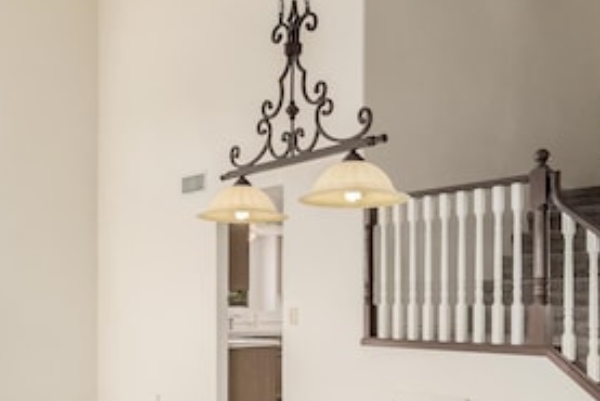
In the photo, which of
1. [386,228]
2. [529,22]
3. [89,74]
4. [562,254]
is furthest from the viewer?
[89,74]

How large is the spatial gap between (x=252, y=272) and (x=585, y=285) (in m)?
6.67

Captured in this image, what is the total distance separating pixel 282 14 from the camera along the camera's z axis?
5290 mm

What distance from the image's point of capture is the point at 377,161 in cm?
510

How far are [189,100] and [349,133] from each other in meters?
2.12

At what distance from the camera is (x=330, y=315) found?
200 inches

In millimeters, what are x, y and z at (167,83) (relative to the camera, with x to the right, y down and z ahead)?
(-1276, -1088, 6926)

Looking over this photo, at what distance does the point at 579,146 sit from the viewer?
733 cm

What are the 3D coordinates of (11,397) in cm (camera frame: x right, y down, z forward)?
(-297, 203, 692)

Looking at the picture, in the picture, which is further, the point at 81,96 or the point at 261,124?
the point at 81,96

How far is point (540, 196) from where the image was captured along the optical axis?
3.98m

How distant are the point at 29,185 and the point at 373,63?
4091mm

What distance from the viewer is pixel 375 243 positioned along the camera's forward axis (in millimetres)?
4832

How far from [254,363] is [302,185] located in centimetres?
200

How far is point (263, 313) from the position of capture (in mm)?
10125

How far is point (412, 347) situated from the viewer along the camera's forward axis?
4.48 metres

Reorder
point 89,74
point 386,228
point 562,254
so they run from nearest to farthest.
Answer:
point 386,228, point 562,254, point 89,74

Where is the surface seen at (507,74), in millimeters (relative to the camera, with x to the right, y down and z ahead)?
(1781, -1044, 6384)

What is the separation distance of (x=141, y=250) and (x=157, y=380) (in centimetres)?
131

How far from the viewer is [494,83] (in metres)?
6.22

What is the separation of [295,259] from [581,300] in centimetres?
203

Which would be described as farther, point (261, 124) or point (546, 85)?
point (546, 85)
